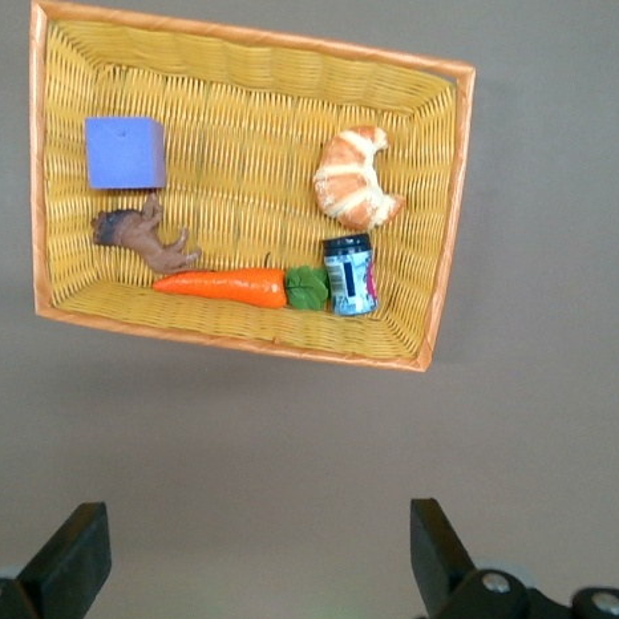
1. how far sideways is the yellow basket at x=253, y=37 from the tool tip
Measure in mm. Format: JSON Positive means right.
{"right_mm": -23}
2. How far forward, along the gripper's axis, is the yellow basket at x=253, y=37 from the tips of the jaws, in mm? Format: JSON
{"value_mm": 311}
